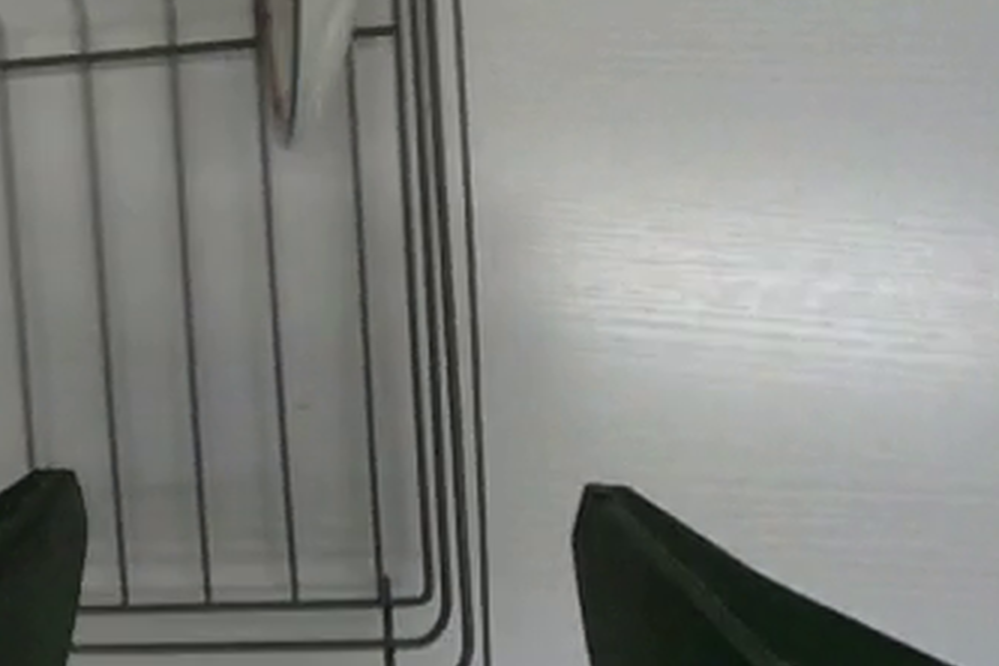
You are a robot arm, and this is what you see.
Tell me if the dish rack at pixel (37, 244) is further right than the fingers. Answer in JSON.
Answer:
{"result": false}
